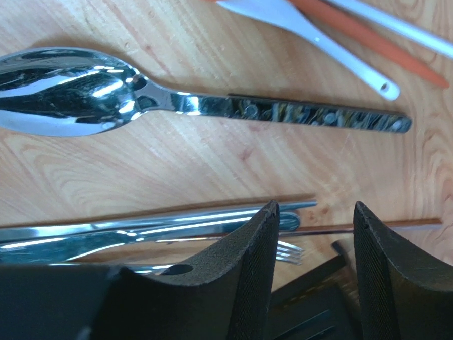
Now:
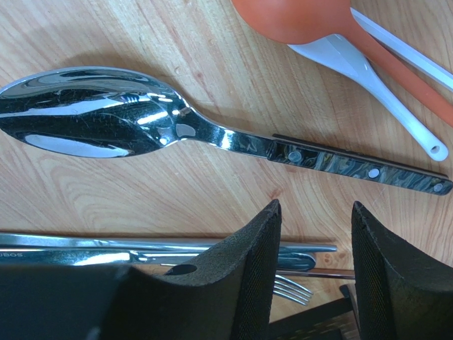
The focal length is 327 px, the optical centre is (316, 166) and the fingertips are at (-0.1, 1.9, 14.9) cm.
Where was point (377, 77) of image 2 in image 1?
[312, 24]
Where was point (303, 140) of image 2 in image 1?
[258, 96]
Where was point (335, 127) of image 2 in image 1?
[285, 80]
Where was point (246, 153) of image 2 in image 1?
[207, 115]
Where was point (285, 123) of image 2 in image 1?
[238, 83]
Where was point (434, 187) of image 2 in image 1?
[393, 125]
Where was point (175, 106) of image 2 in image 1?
[128, 76]
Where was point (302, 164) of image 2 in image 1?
[260, 118]
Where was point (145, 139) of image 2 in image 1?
[111, 114]
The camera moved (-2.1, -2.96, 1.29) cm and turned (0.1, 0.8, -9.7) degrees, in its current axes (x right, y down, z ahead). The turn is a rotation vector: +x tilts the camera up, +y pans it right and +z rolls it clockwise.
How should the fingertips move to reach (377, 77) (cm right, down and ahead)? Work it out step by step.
Match in image 1: (312, 24)
Lens distortion: small
Without the rotation = (312, 24) rotated by (-0.1, -0.8, 9.7) degrees = (331, 26)
Shift in y = 26 - 77 = -51 px
Pixels from centre = 26 - 166 = -140 px
Depth = (focal length * move down - pixels from centre * move ahead) / shift = (327 * (-2.96) - (-140) * 1.29) / (-51) = (-967.92 - (-180.6)) / (-51) = -787.32 / (-51) = 15.4 cm
Right of the camera = (x - centre x) * depth / focal length = (377 - 316) * 15.4 / 327 = 2.9 cm
Down from the camera = (y - centre y) * depth / focal length = (77 - 166) * 15.4 / 327 = -4.2 cm
Offset = (right, down, depth) - fingertips = (2.9, -4.2, 15.4) - (-0.1, 1.9, 14.9) = (3.0, -6.1, 0.5) cm
Would closing now pinch that exact spot? no
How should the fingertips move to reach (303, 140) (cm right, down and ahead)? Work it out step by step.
Match in image 1: (258, 96)
Lens distortion: small
Without the rotation = (258, 96) rotated by (-0.1, -0.8, 9.7) degrees = (266, 87)
Shift in y = 87 - 140 = -53 px
Pixels from centre = 87 - 166 = -79 px
Depth = (focal length * move down - pixels from centre * move ahead) / shift = (327 * (-2.96) - (-79) * 1.29) / (-53) = (-967.92 - (-101.91)) / (-53) = -866.01 / (-53) = 16.3 cm
Right of the camera = (x - centre x) * depth / focal length = (303 - 316) * 16.3 / 327 = -0.6 cm
Down from the camera = (y - centre y) * depth / focal length = (140 - 166) * 16.3 / 327 = -1.3 cm
Offset = (right, down, depth) - fingertips = (-0.6, -1.3, 16.3) - (-0.1, 1.9, 14.9) = (-0.5, -3.2, 1.4) cm
Would closing now pinch that exact spot? no
